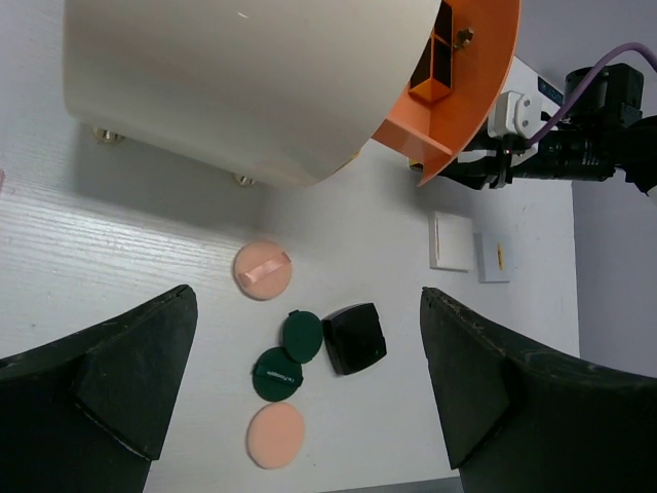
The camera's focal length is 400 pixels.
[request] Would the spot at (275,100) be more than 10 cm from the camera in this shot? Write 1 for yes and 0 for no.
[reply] 1
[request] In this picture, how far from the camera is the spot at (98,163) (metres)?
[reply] 0.340 m
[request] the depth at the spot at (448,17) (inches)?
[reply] 11.8 in
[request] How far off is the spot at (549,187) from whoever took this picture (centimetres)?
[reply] 73.7 cm
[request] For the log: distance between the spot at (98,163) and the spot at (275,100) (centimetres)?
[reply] 20.2 cm
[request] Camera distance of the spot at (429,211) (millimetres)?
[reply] 553 mm
